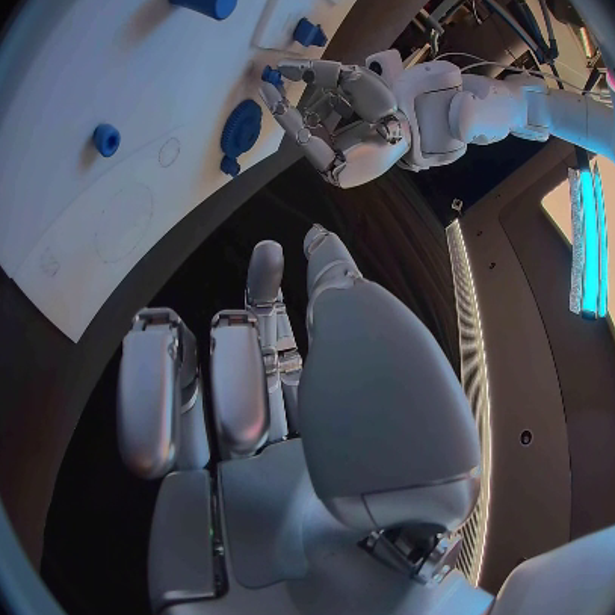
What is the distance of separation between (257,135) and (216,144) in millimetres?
56

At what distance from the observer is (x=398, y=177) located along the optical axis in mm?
1907

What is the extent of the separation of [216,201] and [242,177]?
6.3 cm

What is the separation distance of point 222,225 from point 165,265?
14.5cm

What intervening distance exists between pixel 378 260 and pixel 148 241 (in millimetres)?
1150

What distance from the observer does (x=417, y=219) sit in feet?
6.198

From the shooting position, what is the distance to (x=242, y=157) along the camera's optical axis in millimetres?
265

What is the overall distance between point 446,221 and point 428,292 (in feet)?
6.373

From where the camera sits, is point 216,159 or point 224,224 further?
point 224,224

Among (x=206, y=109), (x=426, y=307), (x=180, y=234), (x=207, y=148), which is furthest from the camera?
(x=426, y=307)

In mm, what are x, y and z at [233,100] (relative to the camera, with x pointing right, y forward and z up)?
(-78, 161, 169)

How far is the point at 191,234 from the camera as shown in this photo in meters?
0.292

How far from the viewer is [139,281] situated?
21.5cm

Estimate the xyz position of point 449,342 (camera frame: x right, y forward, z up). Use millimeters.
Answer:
(1303, 1575, -249)

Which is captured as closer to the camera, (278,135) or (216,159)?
(216,159)

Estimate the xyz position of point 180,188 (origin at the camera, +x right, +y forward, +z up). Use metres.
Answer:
(-0.137, 0.182, 0.103)

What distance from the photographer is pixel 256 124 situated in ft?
0.675

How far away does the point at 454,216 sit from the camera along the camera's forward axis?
2600 millimetres

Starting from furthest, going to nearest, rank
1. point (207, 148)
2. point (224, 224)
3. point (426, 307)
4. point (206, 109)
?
1. point (426, 307)
2. point (224, 224)
3. point (207, 148)
4. point (206, 109)

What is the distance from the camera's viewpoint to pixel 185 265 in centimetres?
30.6

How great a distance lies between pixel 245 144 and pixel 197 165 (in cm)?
6.3

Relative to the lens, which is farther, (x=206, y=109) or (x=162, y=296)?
(x=162, y=296)

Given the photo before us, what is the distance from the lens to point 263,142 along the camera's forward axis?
0.288 meters
